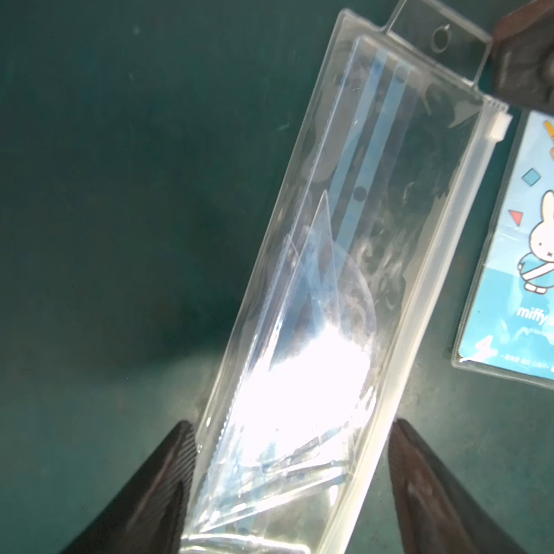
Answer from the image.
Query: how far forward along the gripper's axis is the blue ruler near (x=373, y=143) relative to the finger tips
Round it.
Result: The blue ruler near (x=373, y=143) is 8 centimetres ahead.
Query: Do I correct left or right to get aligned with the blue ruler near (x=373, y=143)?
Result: Right for the blue ruler near (x=373, y=143).
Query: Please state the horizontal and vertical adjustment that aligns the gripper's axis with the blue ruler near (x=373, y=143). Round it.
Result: Shift 4 centimetres to the right and 7 centimetres up.
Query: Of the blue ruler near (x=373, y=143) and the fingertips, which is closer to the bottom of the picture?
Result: The fingertips are closer to the bottom edge than the blue ruler near (x=373, y=143).
